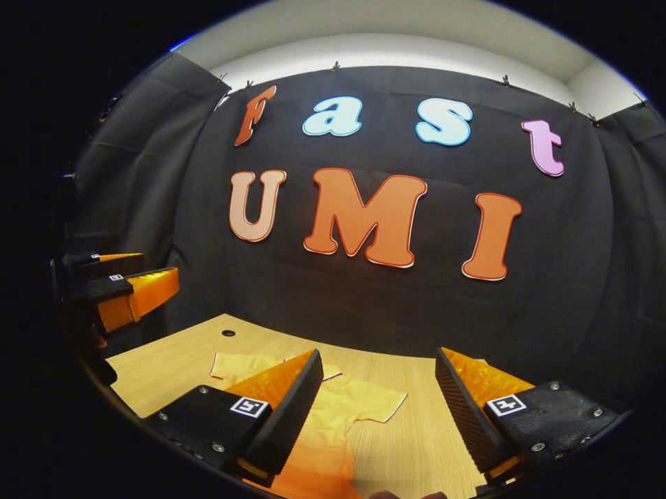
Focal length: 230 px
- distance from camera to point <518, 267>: 0.520 m.
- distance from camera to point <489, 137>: 0.513 m.
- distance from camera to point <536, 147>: 0.448 m.
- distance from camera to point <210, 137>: 0.833 m.
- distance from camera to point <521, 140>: 0.472 m.
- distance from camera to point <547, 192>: 0.455 m.
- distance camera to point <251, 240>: 0.801 m.
